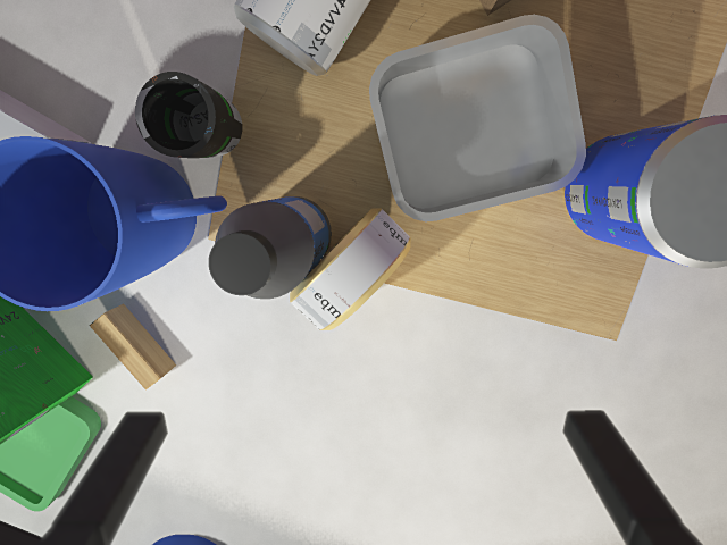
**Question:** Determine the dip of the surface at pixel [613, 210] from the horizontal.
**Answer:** 90 degrees.

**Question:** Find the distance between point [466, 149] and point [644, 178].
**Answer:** 126 millimetres.

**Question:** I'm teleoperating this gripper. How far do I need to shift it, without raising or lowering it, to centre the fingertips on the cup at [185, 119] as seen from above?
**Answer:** 155 millimetres.

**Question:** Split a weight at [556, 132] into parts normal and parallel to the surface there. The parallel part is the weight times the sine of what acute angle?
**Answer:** 89 degrees.

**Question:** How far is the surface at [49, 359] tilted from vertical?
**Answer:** 0 degrees.

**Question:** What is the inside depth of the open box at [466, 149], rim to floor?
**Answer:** 42 millimetres.

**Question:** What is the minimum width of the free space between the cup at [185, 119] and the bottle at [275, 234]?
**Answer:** 44 millimetres.

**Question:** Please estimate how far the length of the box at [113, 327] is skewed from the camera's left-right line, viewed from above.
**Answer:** 53 degrees.

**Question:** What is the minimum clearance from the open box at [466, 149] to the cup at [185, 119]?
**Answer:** 91 millimetres.

